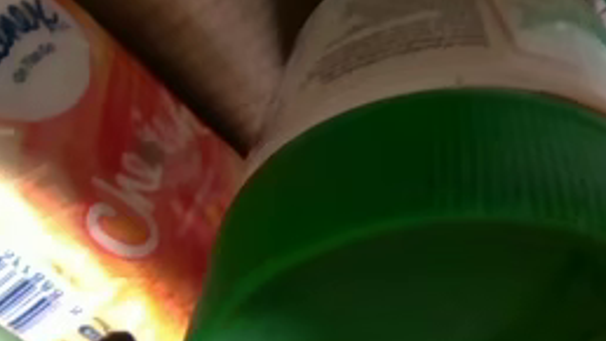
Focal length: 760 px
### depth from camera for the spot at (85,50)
~13.9 cm.

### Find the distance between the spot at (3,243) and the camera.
~11.9 cm.

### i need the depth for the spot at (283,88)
~12.0 cm.

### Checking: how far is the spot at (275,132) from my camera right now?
~10.1 cm.

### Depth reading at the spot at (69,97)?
~13.0 cm.

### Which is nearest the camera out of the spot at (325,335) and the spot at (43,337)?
The spot at (325,335).

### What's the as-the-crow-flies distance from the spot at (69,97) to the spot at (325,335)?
~7.1 cm.

